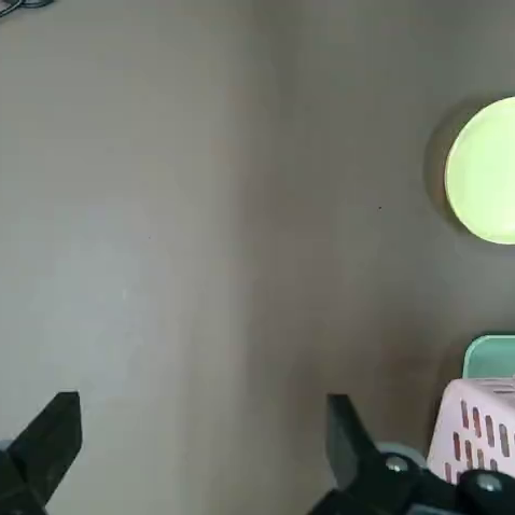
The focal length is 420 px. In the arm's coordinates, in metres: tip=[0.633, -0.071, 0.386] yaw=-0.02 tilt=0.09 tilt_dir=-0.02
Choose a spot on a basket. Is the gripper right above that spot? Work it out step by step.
Basket: pixel (507, 425)
Spot straight below the gripper: (200, 265)
Error right in the image ≈ 0.290 m
Error up in the image ≈ -0.134 m
Image right, in the arm's axes = (cos(yaw), sin(yaw)) = (cos(-0.02), sin(-0.02)) = (1.000, -0.020)
Image up, in the arm's axes = (-sin(yaw), cos(yaw)) = (0.020, 1.000)
Move = error right * image right + error up * image up = 0.290 * (1.000, -0.020) + (-0.134) * (0.020, 1.000) = (0.287, -0.140) m
New position = tip + move = (0.633, -0.071) + (0.287, -0.140) = (0.920, -0.211) m
Length of the move = sqrt(0.287^2 + (-0.140)^2) = 0.319 m
Lined up (within 0.02 m)? 0.319 >= 0.02, so no
